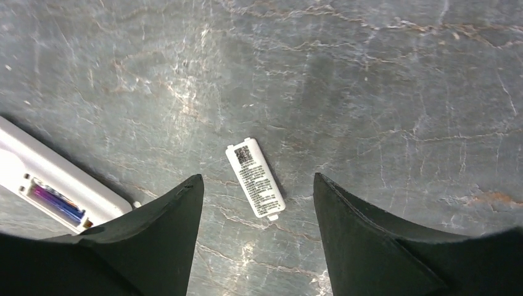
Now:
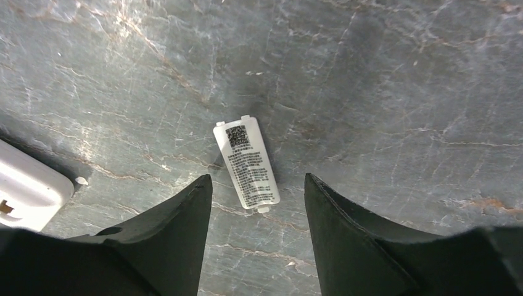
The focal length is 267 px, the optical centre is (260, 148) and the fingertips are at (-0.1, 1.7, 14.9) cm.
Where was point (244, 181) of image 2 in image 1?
[253, 192]
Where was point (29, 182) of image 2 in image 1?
[103, 203]
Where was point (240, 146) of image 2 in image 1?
[246, 162]
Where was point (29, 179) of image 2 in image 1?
[104, 201]
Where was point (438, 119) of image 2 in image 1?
[403, 120]
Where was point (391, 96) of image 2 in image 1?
[356, 107]
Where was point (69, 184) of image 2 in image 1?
[129, 206]
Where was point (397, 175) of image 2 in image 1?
[386, 176]
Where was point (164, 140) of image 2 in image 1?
[192, 164]
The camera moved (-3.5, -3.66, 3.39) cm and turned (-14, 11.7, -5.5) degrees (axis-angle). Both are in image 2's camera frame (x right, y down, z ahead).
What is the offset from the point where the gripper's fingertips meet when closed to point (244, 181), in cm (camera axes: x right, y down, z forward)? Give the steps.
In image 1: (253, 192)
Lens distortion: small
Corrected for the turn = (253, 192) rotated by (14, -11.7, 5.5) degrees = (196, 123)
Parallax in y = 123 - 181 = -58 px
Pixels from centre = 123 - 148 = -25 px
Depth = (focal length × move down - pixels from centre × move ahead) / parallax = (267 × (-3.66) - (-25) × 3.39) / (-58) = (-977.22 - (-84.75)) / (-58) = -892.47 / (-58) = 15.4 cm
Right of the camera = (x - centre x) × depth / focal length = (244 - 260) × 15.4 / 267 = -0.9 cm
Down from the camera = (y - centre y) × depth / focal length = (181 - 148) × 15.4 / 267 = 1.9 cm
From the fingertips = (right, down, depth) - fingertips = (-0.9, 1.9, 15.4) - (-0.1, 1.7, 14.9) = (-0.8, 0.2, 0.5) cm
Between the fingers? yes
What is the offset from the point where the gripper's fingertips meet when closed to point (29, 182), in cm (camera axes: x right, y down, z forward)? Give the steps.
In image 1: (103, 203)
Lens distortion: small
Corrected for the turn = (103, 203) rotated by (14, -11.7, 5.5) degrees = (19, 120)
Parallax in y = 120 - 182 = -62 px
Pixels from centre = 120 - 148 = -28 px
Depth = (focal length × move down - pixels from centre × move ahead) / parallax = (267 × (-3.66) - (-28) × 3.39) / (-62) = (-977.22 - (-94.92)) / (-62) = -882.3 / (-62) = 14.2 cm
Right of the camera = (x - centre x) × depth / focal length = (29 - 260) × 14.2 / 267 = -12.3 cm
Down from the camera = (y - centre y) × depth / focal length = (182 - 148) × 14.2 / 267 = 1.8 cm
From the fingertips = (right, down, depth) - fingertips = (-12.3, 1.8, 14.2) - (-0.1, 1.7, 14.9) = (-12.2, 0.1, -0.7) cm
Between the fingers? no
